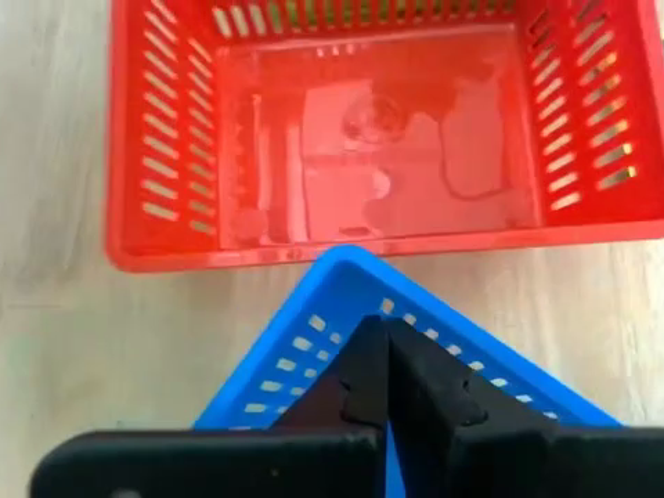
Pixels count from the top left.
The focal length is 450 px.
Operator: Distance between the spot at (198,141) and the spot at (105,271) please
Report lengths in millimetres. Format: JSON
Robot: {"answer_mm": 64}
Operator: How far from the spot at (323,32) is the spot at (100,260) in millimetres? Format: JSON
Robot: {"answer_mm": 130}
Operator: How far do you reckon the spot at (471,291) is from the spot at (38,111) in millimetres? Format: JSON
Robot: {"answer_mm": 200}
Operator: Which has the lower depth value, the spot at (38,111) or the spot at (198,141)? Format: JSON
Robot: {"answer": "spot at (198,141)"}
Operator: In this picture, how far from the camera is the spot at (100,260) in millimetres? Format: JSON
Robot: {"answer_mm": 179}
